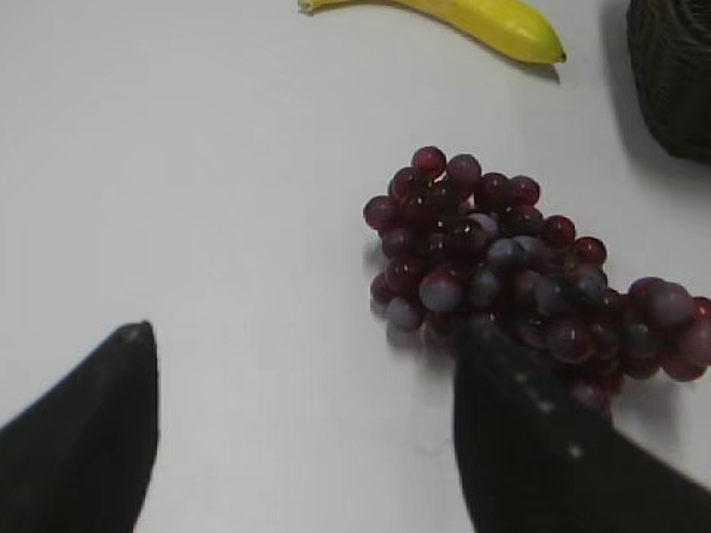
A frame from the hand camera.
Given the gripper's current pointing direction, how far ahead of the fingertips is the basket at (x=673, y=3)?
roughly 31.9 cm
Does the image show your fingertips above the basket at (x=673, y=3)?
no
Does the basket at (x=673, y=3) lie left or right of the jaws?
right
